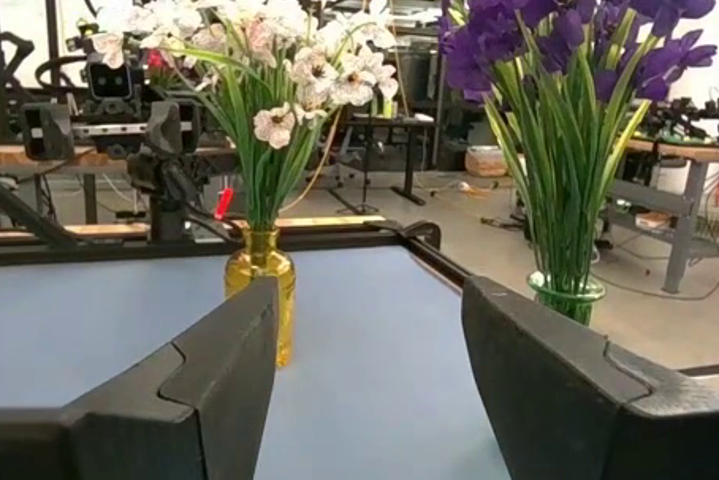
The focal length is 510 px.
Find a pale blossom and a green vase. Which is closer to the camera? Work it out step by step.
Pale blossom: at (276, 119), depth ≈ 37.5 cm
Green vase: at (575, 304), depth ≈ 32.5 cm
Compare the depths: 32.5 < 37.5
Closer: green vase
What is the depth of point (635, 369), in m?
0.066
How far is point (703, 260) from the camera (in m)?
3.426
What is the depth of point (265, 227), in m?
0.448
